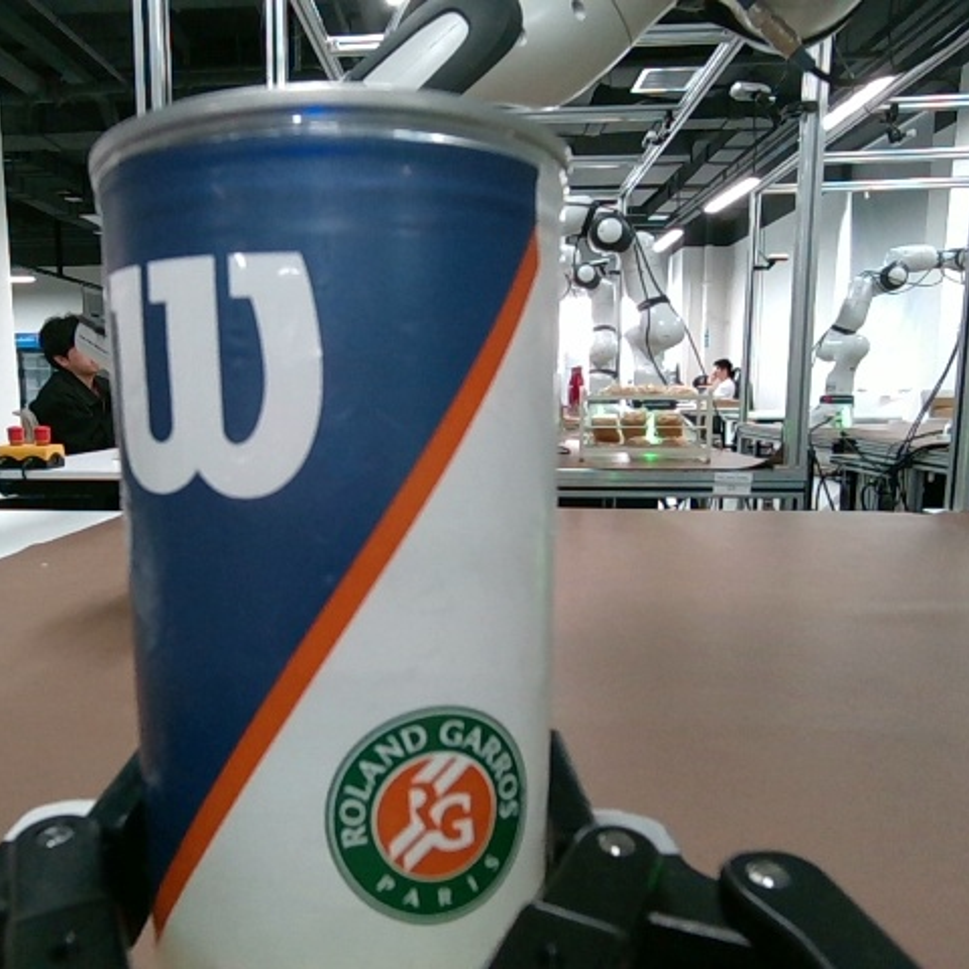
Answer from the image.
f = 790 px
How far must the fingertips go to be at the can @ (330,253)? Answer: Looks like 11.7 centimetres.
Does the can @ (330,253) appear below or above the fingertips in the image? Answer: The can @ (330,253) appears above the fingertips in the image.
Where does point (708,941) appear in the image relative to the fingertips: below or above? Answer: In the image, point (708,941) is below the fingertips.
